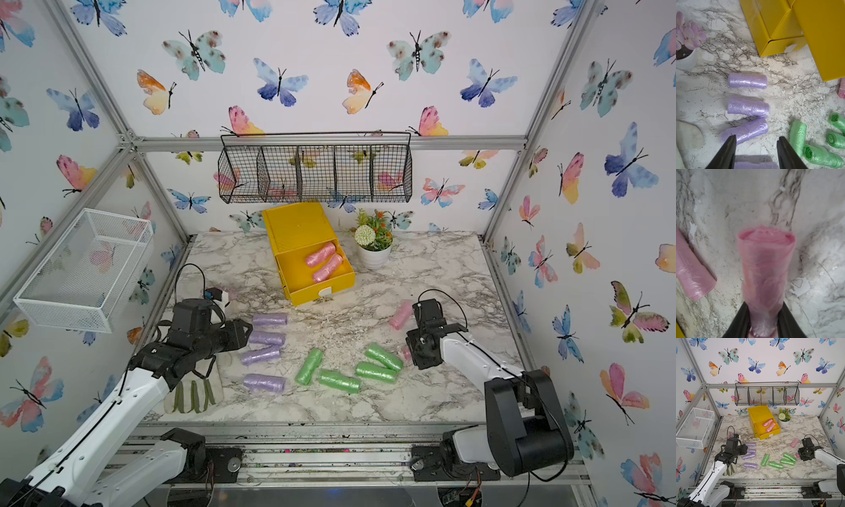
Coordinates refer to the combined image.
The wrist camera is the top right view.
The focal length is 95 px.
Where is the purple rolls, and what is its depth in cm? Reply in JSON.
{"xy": [746, 108], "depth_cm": 21.7}
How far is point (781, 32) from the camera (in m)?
0.220
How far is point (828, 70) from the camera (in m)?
0.143
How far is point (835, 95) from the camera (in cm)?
36.7
